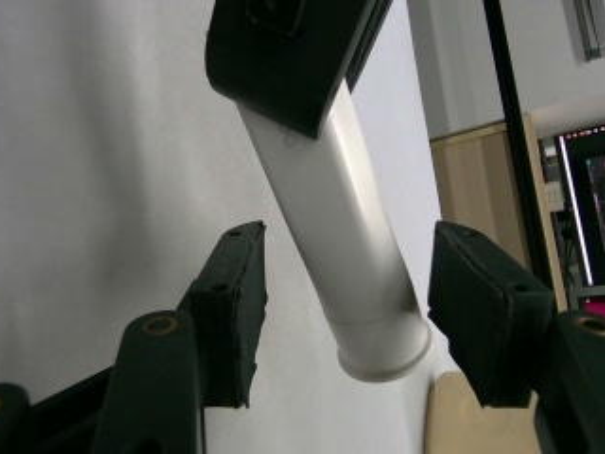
The distance between the lens and pixel (235, 328) is 68 millimetres.
From the look of it, pixel (51, 199) is 94 millimetres from the camera.
Measured from the camera, pixel (316, 61) is 67 millimetres away.
Depth-wise, pixel (373, 87) exceeds pixel (193, 139) by 175 millimetres.
Along the camera's viewing axis, pixel (577, 99) is 1219 millimetres out.
A string stretched from pixel (577, 99) to pixel (288, 40) would measure 1470 millimetres.
